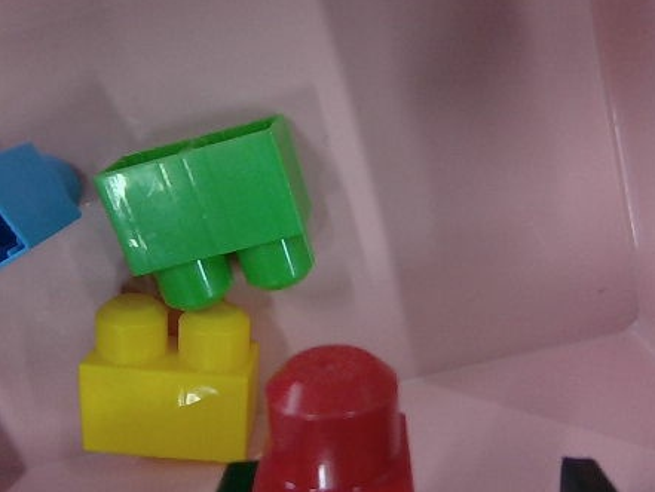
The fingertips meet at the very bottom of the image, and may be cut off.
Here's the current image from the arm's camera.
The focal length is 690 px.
**Question:** For alignment with the red block at (331, 479), would you move the gripper left or right?
**Answer:** left

**Question:** How far is the red block at (331, 479) from the tool's pointing line, up or down, in the wrist camera image, in cm?
**Answer:** up 1.0

